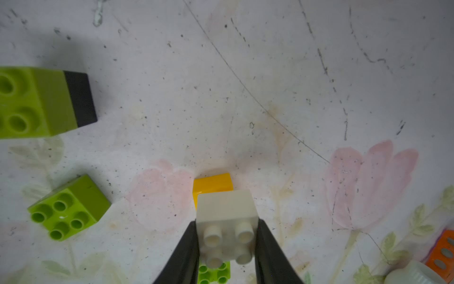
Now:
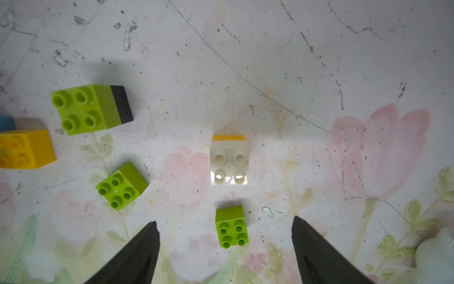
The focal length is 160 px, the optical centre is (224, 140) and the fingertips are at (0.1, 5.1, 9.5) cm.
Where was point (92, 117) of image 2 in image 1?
[23, 118]
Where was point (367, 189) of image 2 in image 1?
[353, 222]
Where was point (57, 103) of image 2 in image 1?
out of view
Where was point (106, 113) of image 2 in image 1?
[51, 112]
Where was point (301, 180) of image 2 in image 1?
[293, 210]
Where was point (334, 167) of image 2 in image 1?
[327, 198]
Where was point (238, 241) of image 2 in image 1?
[219, 279]
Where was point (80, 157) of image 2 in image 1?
[8, 163]
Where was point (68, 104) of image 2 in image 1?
out of view
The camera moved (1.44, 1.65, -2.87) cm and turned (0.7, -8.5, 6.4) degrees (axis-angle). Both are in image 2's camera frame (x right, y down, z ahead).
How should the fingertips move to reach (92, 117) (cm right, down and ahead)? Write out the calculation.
In image 1: (23, 118)
Lens distortion: small
Without the rotation = (23, 118) rotated by (-0.7, 8.5, -6.4) degrees = (74, 141)
Disparity in y = 141 - 117 = 24 px
Pixels from centre = 141 - 140 = 1 px
Depth = (focal length * move down - pixels from centre * move ahead) / disparity = (160 * 1.65 - 1 * (-2.87)) / 24 = (264 - (-2.87)) / 24 = 266.87 / 24 = 11.1 cm
Right of the camera ≈ -9.3 cm
Down from the camera ≈ -1.4 cm
From the fingertips = (right, down, depth) - fingertips = (-9.3, -1.4, 11.1) - (0.1, 5.1, 9.5) = (-9.4, -6.5, 1.6) cm
If I closed now, would that point be between the fingertips? no
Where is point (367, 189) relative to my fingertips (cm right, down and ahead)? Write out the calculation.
In image 1: (353, 222)
Lens distortion: small
Without the rotation = (353, 222) rotated by (-0.7, 8.5, -6.4) degrees = (409, 219)
Disparity in x = 409 - 367 = 42 px
Pixels from centre = 409 - 224 = 185 px
Depth = (focal length * move right - pixels from centre * move ahead) / disparity = (160 * 1.44 - 185 * (-2.87)) / 42 = (230.4 - (-530.95)) / 42 = 761.35 / 42 = 18.1 cm
Right of the camera ≈ 16.2 cm
Down from the camera ≈ 5.3 cm
From the fingertips = (right, down, depth) - fingertips = (16.2, 5.3, 18.1) - (0.1, 5.1, 9.5) = (16.1, 0.2, 8.6) cm
If I closed now, would that point be between the fingertips? no
